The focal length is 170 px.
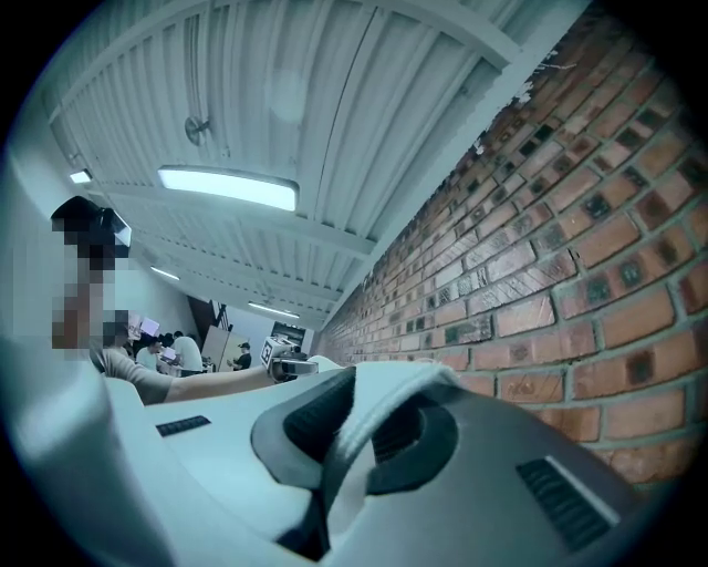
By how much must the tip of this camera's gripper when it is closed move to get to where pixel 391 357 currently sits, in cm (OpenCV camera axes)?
(14.3, 23.2, 53.8)

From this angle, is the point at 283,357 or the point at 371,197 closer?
the point at 283,357

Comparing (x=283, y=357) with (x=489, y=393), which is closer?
(x=489, y=393)

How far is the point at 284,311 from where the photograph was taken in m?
3.364

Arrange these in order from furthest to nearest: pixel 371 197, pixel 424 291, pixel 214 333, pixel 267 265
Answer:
pixel 214 333, pixel 267 265, pixel 371 197, pixel 424 291

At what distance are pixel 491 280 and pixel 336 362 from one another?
1.516 meters

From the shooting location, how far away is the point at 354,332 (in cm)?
125.7

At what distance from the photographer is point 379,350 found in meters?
0.760

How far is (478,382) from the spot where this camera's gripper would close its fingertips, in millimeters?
332

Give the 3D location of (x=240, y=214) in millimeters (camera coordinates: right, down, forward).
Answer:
(-1128, -702, 1345)

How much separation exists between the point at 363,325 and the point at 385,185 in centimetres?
101.5

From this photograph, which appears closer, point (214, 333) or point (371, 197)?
point (371, 197)

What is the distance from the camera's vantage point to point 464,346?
33.8 cm

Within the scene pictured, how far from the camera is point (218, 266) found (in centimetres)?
250.1

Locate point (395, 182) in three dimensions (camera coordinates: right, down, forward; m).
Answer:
(0.272, -0.756, 1.074)

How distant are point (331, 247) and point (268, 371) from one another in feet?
4.478

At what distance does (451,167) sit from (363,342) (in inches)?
39.93

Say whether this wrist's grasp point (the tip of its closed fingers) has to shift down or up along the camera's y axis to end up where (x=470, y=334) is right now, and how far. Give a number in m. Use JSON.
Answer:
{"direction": "down", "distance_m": 0.056}

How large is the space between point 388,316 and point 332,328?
1.836 m

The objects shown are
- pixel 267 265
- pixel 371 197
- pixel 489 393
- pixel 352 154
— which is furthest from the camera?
pixel 267 265

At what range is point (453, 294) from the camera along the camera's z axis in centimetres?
42.4

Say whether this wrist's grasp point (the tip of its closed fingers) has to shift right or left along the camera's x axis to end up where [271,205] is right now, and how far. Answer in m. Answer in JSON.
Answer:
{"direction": "left", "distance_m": 0.528}

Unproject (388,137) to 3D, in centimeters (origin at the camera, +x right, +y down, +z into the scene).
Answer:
(19.0, -90.9, 81.0)

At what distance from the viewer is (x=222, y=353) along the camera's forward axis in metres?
4.678

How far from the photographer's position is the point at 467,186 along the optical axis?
1.466ft

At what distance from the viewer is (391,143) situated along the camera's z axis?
0.839 metres

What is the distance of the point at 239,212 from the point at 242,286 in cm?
272.9
